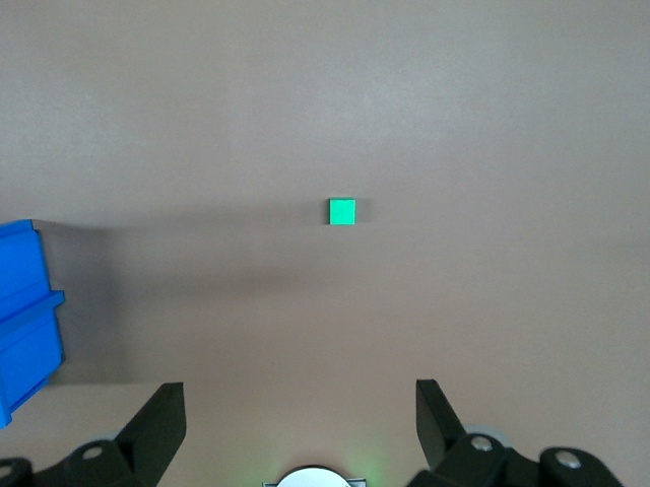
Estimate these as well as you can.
Query: how far is the green cube in front of gripper along the direction its pointing
Result: 40.8cm or so.
Query: Would the jaws have to travel up or down in the wrist-cam image to be aimed directly at the green cube?
Result: That's a move up.
Query: Is the green cube on the gripper's right or left side?
Result: Hmm, right.
